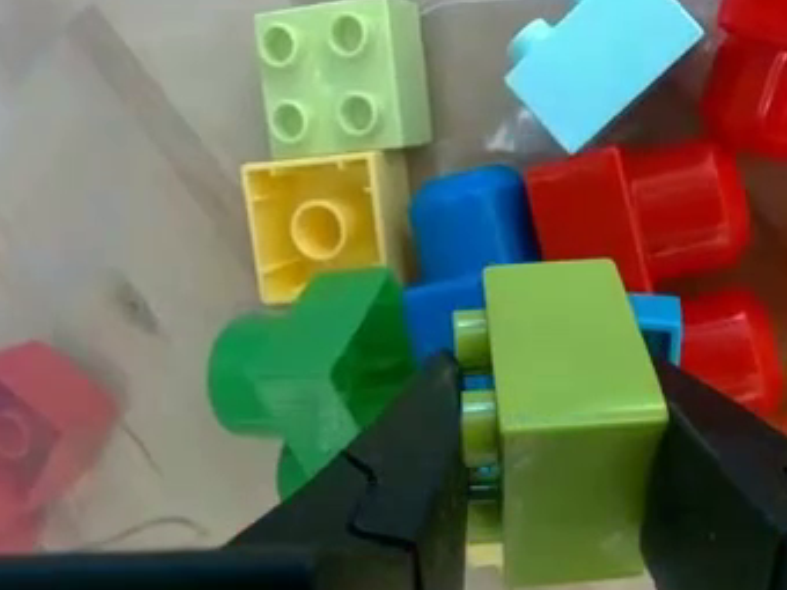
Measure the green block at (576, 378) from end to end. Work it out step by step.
True size ≈ 4.4 cm
Endpoints: (568, 262), (592, 582)
Size in pixels = √((592 - 568)² + (582 - 262)²) = 321 px
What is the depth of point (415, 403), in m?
0.087
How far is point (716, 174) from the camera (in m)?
0.139
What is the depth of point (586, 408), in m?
0.085
